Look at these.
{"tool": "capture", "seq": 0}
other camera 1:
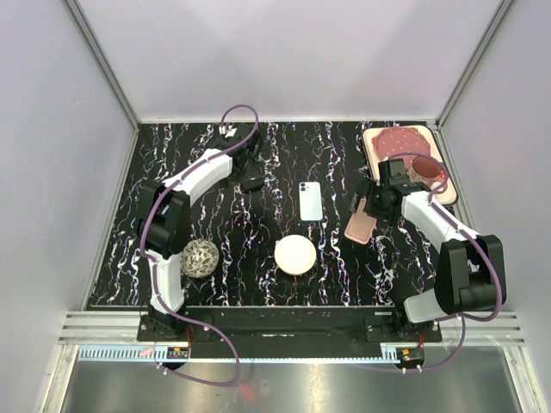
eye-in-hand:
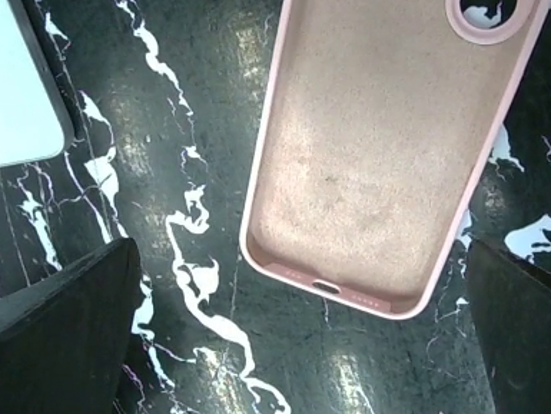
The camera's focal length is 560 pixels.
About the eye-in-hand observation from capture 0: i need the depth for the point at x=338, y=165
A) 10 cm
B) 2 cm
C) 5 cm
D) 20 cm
D)

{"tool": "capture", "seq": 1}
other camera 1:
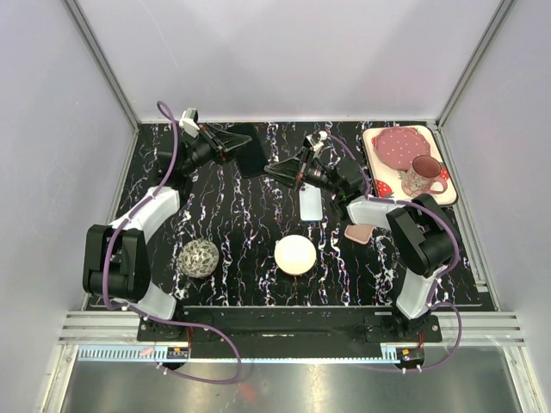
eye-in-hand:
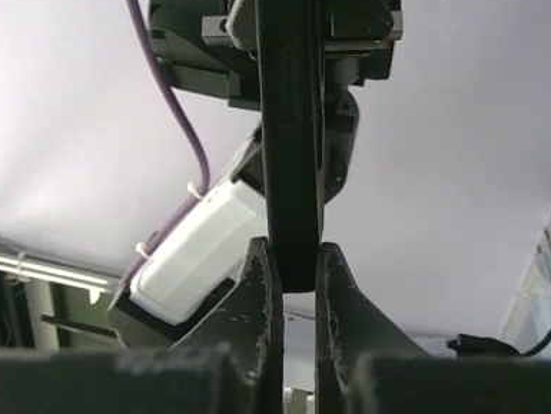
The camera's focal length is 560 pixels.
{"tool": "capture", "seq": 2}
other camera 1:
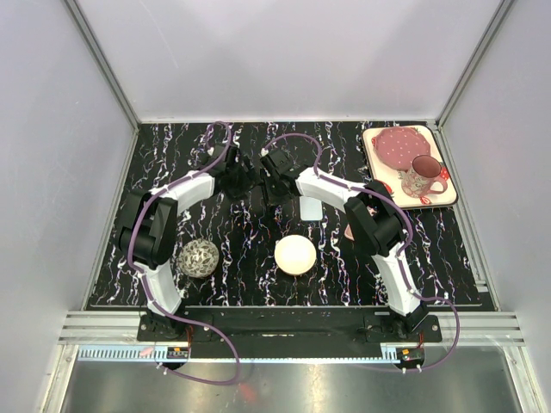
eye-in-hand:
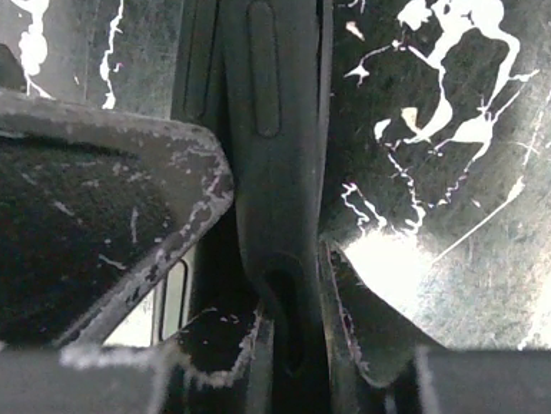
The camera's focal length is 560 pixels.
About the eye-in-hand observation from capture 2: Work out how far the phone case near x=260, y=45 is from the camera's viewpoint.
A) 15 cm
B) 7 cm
B)

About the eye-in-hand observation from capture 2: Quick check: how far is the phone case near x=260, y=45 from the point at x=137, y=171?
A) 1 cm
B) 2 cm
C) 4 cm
B)

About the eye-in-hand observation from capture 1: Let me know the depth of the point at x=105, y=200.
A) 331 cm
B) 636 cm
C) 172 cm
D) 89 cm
D)

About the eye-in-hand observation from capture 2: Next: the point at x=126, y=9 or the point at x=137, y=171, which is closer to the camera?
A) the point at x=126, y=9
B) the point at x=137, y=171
B)

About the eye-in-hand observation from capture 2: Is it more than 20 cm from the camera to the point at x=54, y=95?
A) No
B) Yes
A)

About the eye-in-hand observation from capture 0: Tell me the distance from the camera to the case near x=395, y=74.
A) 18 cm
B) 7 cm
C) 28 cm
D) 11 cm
A)

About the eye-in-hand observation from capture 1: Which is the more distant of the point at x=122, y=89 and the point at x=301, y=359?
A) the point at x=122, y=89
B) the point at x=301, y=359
A)

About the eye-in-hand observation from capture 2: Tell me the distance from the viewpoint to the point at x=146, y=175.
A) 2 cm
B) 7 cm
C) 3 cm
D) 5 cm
B)

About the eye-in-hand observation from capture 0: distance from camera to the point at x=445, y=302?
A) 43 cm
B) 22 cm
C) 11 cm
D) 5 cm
B)

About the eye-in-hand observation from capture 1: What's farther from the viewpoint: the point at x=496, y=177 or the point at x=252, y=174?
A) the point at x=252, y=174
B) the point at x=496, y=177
B)

